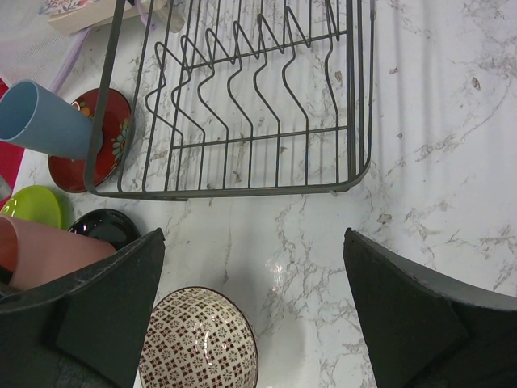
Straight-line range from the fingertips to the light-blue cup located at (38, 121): 33.2 cm.
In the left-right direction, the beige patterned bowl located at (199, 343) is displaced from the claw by 4.4 cm left.
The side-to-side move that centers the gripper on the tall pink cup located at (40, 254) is 19.8 cm left.
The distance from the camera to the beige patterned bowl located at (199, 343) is 25.4 cm.
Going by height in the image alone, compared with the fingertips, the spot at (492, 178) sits higher.
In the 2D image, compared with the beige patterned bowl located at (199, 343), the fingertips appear higher.
